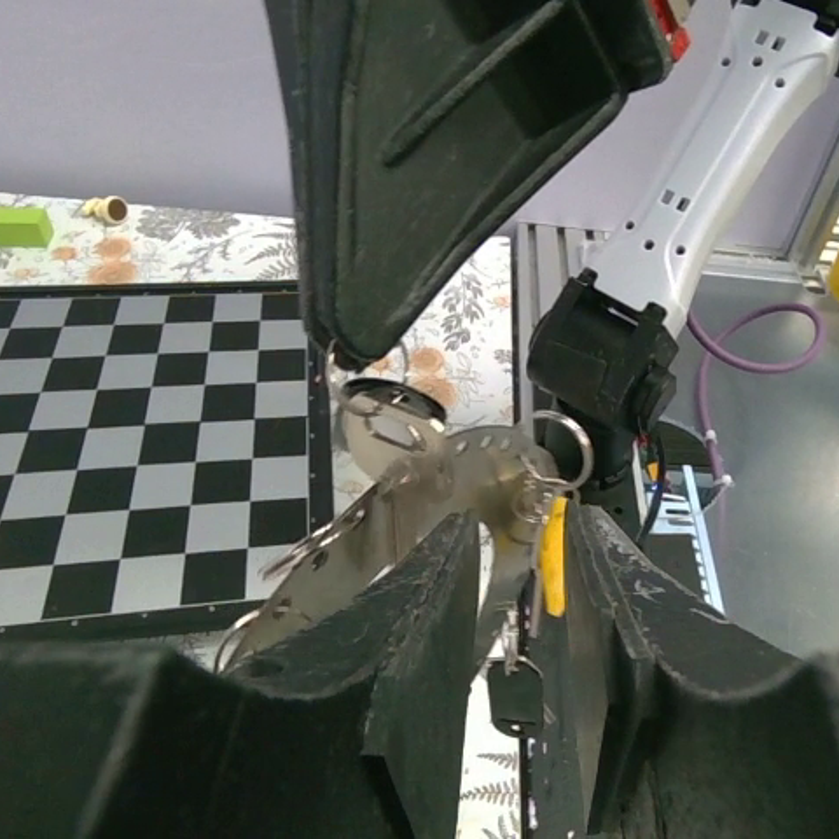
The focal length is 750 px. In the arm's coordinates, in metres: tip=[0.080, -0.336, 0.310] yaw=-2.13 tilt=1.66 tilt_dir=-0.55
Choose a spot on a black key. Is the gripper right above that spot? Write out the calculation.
Black key: pixel (516, 694)
Going straight down, the gripper lands: below the image
Gap right in the image ≈ 0.028 m
Gap up in the image ≈ 0.105 m
Image right, in the arm's axes = (cos(yaw), sin(yaw)) = (cos(-2.13), sin(-2.13)) = (-0.531, -0.848)
Image up, in the arm's axes = (-sin(yaw), cos(yaw)) = (0.848, -0.531)
Move = gap right × image right + gap up × image up = 0.028 × (-0.531, -0.848) + 0.105 × (0.848, -0.531) = (0.074, -0.079) m
Target = tip + move = (0.080, -0.336) + (0.074, -0.079) = (0.154, -0.415) m
Length of the move = √(0.074² + (-0.079)²) = 0.108 m
Lined up (within 0.02 m)? 0.108 ≥ 0.02, so no
